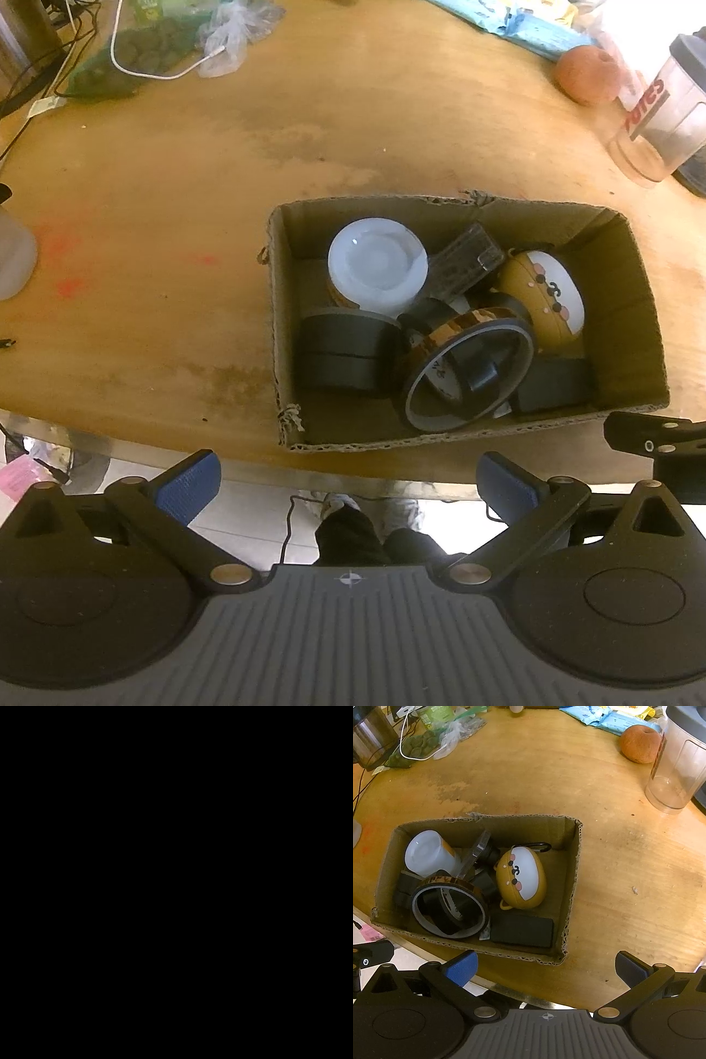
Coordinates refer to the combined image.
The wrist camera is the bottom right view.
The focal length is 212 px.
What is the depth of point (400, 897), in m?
0.205
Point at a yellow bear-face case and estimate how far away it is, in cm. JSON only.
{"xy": [521, 878], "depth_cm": 21.0}
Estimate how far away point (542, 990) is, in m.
0.228
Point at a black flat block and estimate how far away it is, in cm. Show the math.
Pixel: (521, 931)
Edge pixels: (491, 926), (552, 933)
Size in pixels = √((552 - 491)² + (933 - 926)²) = 61 px
Real size ≈ 7.0 cm
Depth = focal length × real size / size in pixels = 212 × 7.0 / 61 = 24.3 cm
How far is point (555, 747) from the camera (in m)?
0.320
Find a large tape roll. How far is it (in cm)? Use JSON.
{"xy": [448, 908], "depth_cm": 19.7}
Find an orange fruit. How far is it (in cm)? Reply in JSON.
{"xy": [640, 744], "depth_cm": 25.4}
